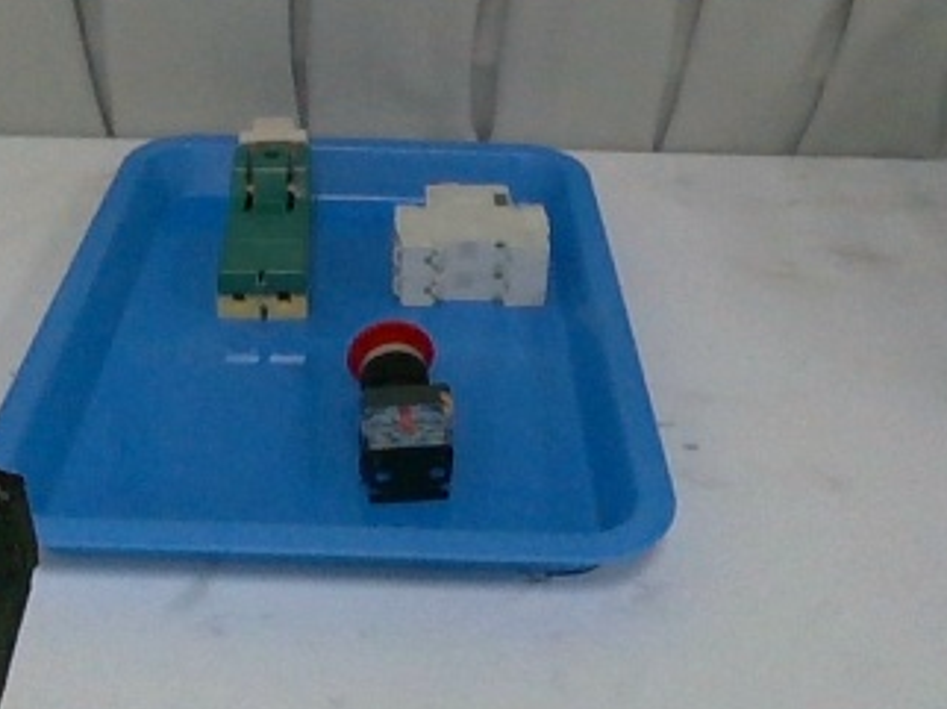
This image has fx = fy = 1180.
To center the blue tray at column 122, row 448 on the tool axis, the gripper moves 118mm left and 251mm down.
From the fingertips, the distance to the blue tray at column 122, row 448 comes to 418mm.
